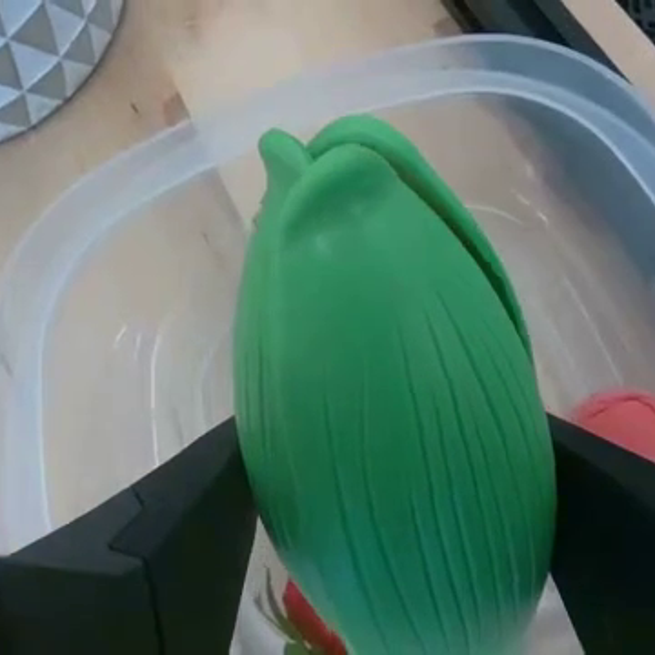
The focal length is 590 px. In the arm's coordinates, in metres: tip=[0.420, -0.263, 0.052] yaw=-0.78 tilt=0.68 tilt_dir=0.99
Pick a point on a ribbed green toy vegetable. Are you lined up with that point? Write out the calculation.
Ribbed green toy vegetable: pixel (397, 452)
Spot straight below the gripper: (390, 433)
Gap right in the image ≈ 0.003 m
Gap up in the image ≈ -0.008 m
Image right, in the arm's axes = (cos(yaw), sin(yaw)) = (cos(-0.78), sin(-0.78)) = (0.711, -0.703)
Image up, in the arm's axes = (-sin(yaw), cos(yaw)) = (0.703, 0.711)
Move = gap right × image right + gap up × image up = 0.003 × (0.711, -0.703) + (-0.008) × (0.703, 0.711) = (-0.003, -0.008) m
Goal = tip + move = (0.420, -0.263) + (-0.003, -0.008) = (0.417, -0.271) m
Distance to move = √((-0.003)² + (-0.008)²) = 0.009 m
Lined up (within 0.02 m)? 0.009 < 0.02, so yes
